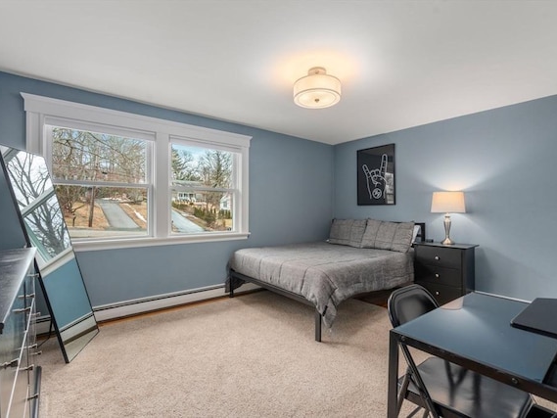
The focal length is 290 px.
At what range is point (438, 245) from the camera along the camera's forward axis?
350 centimetres

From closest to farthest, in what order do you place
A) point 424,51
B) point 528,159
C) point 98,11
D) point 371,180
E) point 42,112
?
point 98,11
point 424,51
point 42,112
point 528,159
point 371,180

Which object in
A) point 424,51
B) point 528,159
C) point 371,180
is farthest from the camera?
point 371,180

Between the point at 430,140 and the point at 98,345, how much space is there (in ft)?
14.8

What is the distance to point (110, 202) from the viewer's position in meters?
3.14

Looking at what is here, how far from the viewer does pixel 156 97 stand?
122 inches

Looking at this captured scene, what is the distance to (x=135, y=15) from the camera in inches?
71.0

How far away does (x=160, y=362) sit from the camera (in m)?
2.18

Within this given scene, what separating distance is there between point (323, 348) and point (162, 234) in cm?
219

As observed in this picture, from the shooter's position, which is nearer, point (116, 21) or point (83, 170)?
point (116, 21)

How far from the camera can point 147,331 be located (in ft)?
8.95

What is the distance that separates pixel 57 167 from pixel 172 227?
1309 millimetres

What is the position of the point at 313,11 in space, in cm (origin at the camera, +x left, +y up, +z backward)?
(-22, 121, -175)

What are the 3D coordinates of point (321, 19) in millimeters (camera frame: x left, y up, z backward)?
(-273, 1207, -1822)

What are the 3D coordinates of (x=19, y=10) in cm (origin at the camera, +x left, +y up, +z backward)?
(161, 123, -176)

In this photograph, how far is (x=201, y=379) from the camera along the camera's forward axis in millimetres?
1980

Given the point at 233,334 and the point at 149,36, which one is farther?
the point at 233,334

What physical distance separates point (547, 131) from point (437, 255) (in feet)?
5.63

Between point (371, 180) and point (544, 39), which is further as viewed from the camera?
point (371, 180)

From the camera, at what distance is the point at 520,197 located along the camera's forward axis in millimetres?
3237

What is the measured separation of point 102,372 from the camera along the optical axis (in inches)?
80.7

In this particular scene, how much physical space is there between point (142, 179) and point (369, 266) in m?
2.75

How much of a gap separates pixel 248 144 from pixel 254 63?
5.74 ft
